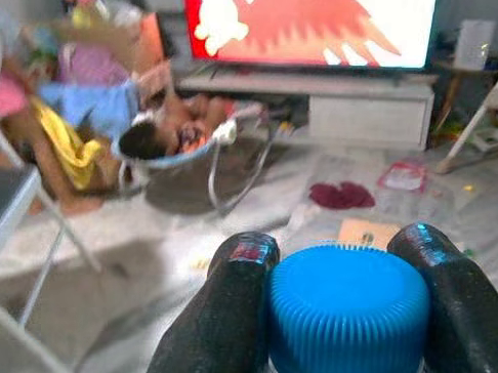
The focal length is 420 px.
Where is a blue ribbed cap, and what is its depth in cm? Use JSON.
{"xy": [347, 306], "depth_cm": 6.7}
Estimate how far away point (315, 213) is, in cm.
152.7
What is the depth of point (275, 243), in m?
0.089
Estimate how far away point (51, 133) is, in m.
1.420
